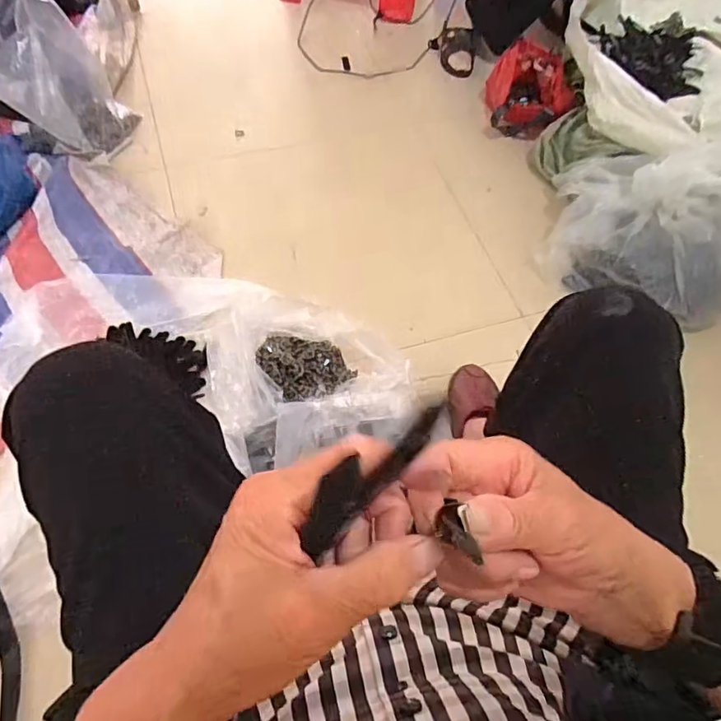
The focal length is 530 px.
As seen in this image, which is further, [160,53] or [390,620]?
[160,53]

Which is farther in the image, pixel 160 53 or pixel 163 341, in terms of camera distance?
pixel 160 53

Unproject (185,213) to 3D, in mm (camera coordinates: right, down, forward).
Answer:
(-376, -315, 1142)

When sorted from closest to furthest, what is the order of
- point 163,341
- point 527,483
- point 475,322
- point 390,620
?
point 527,483 < point 390,620 < point 163,341 < point 475,322

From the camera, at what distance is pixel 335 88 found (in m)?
1.392

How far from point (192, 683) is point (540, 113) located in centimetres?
144.4

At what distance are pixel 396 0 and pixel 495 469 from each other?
173.7 cm

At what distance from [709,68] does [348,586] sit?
59.73 inches

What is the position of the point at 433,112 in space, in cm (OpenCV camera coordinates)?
(19.1, -65.0, 139.2)

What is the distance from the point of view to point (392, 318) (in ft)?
3.502

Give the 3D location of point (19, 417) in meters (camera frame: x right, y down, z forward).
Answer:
(-0.261, 0.044, 0.406)

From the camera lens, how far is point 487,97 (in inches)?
55.08

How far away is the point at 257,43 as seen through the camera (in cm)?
150.9

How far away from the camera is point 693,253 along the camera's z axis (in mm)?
1014

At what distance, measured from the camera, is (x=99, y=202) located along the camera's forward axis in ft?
3.736

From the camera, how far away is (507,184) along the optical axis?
124.2cm

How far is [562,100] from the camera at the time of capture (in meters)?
1.309

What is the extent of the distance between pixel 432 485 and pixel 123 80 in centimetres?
148.5

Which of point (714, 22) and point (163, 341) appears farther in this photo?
point (714, 22)

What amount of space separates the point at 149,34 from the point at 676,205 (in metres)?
1.426

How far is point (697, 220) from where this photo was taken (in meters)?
0.987

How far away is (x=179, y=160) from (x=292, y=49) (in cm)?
53.1

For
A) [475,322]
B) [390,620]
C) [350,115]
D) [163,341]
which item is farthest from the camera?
[350,115]
